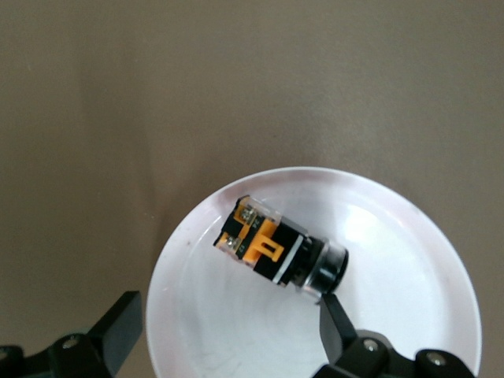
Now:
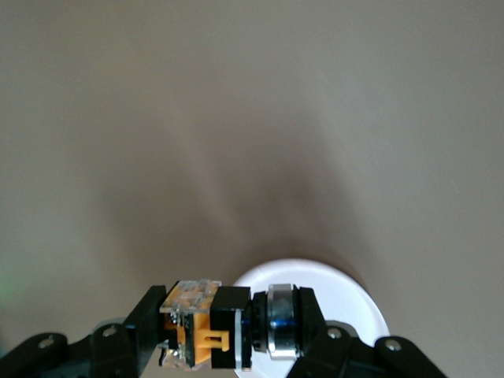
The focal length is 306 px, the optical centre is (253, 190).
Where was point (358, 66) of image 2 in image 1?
out of view
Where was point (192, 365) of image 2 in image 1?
moved
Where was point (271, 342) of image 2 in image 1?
moved
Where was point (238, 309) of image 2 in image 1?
moved
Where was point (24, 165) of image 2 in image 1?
out of view
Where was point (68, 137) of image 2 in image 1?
out of view
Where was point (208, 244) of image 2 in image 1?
[175, 113]
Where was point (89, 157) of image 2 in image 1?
out of view
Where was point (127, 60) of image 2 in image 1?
out of view
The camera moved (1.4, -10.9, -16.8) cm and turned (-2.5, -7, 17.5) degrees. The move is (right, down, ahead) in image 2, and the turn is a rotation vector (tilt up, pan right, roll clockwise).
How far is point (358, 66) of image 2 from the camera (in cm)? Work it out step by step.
Match in image 1: out of view, so can't triangulate
Depth ≈ 30.1 cm
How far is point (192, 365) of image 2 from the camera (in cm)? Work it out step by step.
Match in image 1: it moved, so can't triangulate
Depth ≈ 13.0 cm
